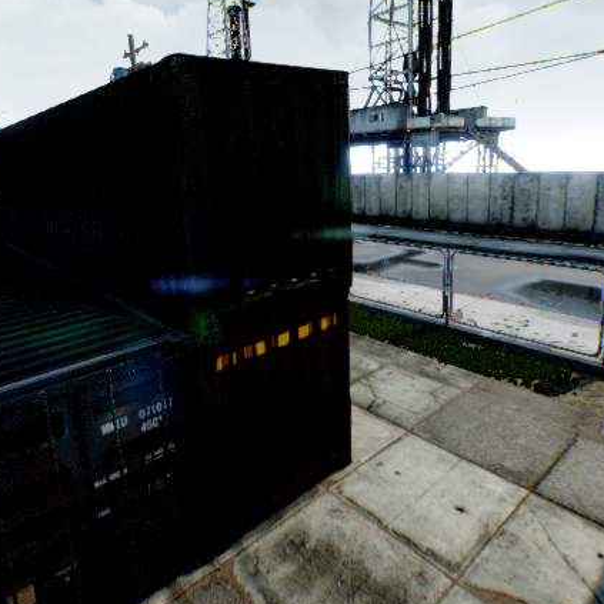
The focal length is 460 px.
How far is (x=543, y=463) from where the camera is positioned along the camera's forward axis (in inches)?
305

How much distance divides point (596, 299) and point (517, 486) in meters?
10.9

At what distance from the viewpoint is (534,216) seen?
23682 mm

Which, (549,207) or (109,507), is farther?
(549,207)

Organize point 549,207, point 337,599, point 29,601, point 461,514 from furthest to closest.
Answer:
point 549,207, point 461,514, point 337,599, point 29,601

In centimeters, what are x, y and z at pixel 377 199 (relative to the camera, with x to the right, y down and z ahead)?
(502, -703, 3042)

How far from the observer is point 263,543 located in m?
6.34

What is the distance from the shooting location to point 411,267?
67.1 feet

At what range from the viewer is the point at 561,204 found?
22.6 m

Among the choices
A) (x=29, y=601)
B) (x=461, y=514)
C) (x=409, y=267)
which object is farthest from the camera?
(x=409, y=267)

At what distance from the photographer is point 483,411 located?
9140mm

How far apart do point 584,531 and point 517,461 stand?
140cm

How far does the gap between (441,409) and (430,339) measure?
3.52 meters

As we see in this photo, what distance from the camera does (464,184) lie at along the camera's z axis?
25834mm

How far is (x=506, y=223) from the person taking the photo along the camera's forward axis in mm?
24808

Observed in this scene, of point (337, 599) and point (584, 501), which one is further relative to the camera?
point (584, 501)

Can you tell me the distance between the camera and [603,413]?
30.6 feet

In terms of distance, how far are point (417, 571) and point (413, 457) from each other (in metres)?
2.15

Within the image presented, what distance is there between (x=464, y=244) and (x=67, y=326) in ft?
69.8

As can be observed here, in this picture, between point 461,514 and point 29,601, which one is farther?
point 461,514

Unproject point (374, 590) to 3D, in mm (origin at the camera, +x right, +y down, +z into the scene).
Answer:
(816, 3275, 5704)

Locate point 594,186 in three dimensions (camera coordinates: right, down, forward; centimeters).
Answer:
(1344, -545, 2144)

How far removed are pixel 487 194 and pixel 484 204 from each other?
0.57 metres
